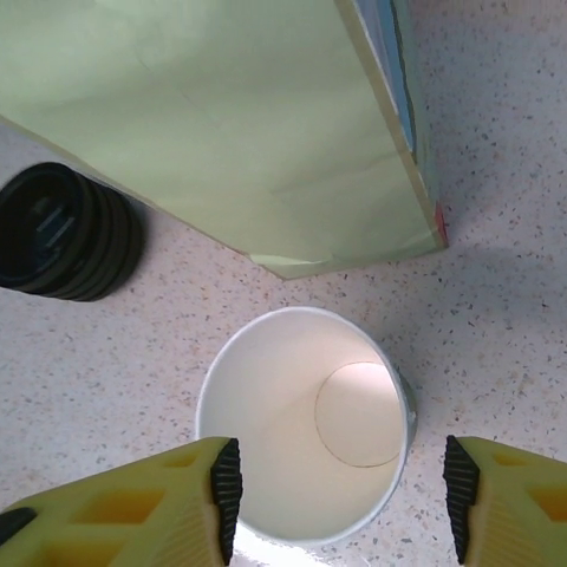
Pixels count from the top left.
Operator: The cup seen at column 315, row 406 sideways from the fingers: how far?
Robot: left 14 mm
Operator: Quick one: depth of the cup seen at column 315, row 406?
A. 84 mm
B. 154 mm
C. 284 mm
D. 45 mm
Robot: C. 284 mm
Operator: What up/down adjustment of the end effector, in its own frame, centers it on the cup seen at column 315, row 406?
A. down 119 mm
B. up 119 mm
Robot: A. down 119 mm
